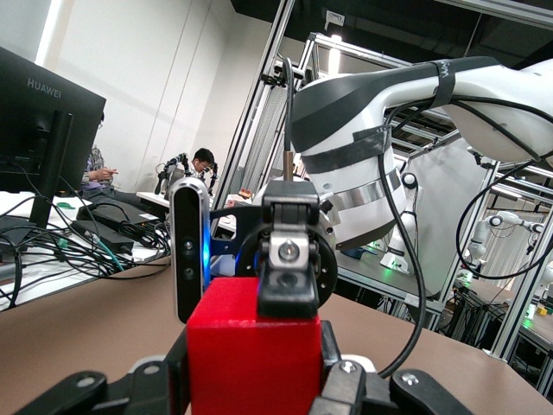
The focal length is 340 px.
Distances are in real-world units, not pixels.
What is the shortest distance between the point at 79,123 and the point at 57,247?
44.1 cm

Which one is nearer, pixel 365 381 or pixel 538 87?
pixel 365 381

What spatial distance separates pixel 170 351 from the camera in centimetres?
12.9

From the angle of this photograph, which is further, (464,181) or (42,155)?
(464,181)

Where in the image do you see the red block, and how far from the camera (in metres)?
(251, 346), 0.119 metres

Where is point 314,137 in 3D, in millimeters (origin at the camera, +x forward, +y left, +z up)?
(376, -39, 82)

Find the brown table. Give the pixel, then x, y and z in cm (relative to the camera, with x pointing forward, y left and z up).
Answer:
[77,324], at (57.6, 35.1, -19.7)

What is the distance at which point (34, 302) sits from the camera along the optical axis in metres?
0.597

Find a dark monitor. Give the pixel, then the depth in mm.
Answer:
(43, 130), 876 mm

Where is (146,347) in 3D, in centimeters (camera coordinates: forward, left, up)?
(57.7, 23.0, -23.7)

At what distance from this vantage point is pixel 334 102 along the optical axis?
363 mm

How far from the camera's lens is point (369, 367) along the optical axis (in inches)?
5.62

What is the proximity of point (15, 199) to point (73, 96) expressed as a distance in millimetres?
407

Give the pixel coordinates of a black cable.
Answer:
(417, 265)

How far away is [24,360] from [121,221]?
2.194 feet

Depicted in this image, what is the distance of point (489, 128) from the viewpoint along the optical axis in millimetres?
411

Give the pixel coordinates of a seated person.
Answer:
[203,164]

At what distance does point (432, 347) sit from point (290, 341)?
1.149 m

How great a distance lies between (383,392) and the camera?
4.26 inches

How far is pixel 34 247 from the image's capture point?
2.647 ft

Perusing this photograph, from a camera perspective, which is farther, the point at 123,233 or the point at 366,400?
the point at 123,233

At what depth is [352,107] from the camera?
1.195ft
